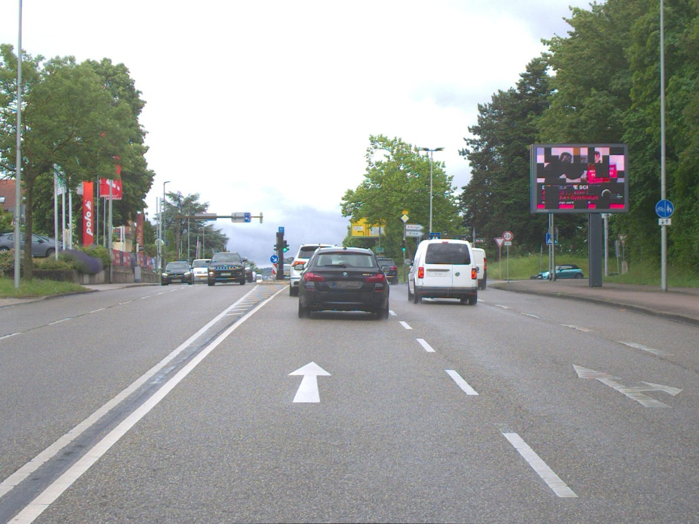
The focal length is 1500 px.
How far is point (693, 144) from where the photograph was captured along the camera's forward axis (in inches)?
2382

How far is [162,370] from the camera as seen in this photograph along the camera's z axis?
17.8m

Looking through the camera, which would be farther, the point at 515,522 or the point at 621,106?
the point at 621,106

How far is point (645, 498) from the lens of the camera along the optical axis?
9.27 metres

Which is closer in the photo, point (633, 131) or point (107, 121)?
point (107, 121)

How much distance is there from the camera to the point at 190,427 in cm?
1232

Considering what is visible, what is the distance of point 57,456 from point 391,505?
9.65 ft

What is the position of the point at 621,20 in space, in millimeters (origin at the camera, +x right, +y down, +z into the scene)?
(12585, -11071, 69126)

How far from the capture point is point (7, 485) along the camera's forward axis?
371 inches

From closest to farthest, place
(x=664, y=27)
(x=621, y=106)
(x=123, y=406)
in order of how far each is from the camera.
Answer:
(x=123, y=406) → (x=664, y=27) → (x=621, y=106)

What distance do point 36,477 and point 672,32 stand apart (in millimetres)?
51546

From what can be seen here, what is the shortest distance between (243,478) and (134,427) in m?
2.70

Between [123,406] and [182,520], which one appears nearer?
[182,520]

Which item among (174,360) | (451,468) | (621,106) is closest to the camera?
(451,468)

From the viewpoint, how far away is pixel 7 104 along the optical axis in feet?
174

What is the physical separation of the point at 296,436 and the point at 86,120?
4371 cm

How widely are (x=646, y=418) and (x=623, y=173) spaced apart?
158ft

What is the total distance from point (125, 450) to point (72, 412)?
7.88 feet

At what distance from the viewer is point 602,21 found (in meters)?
68.7

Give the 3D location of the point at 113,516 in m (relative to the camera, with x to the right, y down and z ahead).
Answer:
(-1.32, 1.42, 8.40)

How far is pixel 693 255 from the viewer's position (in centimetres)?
6505

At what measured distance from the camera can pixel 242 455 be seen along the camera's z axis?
35.9 feet

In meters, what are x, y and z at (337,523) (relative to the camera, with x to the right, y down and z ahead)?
(-0.06, 1.43, 8.24)
